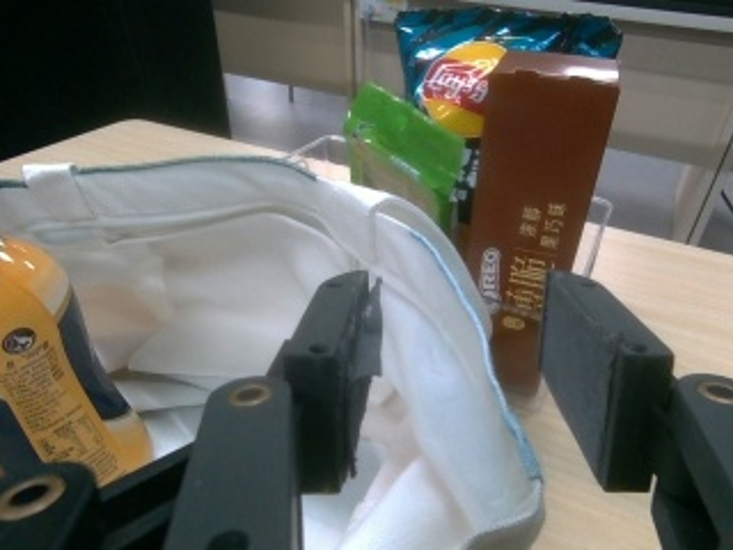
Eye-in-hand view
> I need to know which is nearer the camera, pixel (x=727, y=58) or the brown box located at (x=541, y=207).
The brown box located at (x=541, y=207).
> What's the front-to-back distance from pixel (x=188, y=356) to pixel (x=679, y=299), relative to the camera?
0.079 m.
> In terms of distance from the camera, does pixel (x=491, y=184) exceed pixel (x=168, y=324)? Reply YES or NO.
NO.
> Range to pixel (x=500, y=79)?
0.201 m.
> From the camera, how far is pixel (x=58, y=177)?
0.254 m.
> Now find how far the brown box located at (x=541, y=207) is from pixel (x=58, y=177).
0.232 m.
